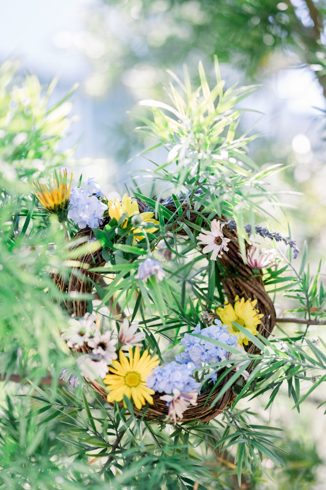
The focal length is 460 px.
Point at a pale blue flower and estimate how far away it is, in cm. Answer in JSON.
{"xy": [206, 346], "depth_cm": 52.8}
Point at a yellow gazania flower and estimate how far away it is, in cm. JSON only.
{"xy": [131, 378], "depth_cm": 48.9}
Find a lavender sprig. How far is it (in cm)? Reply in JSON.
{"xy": [267, 235], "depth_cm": 55.6}
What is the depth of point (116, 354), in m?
0.488
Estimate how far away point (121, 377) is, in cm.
49.0
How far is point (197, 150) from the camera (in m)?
0.509
